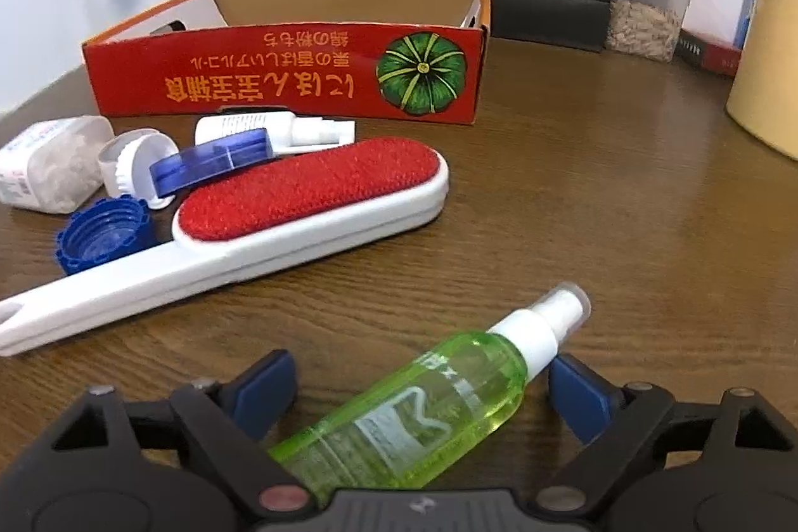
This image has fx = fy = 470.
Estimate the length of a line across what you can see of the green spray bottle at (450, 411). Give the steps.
Actual span ≈ 2.8 cm
Opposite edges: (417, 357), (474, 448)
Apparent span = sqrt((474 - 417)^2 + (448 - 357)^2) = 107 px
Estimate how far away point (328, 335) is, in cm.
17.5
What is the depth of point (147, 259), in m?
0.170
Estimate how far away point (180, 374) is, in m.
0.155
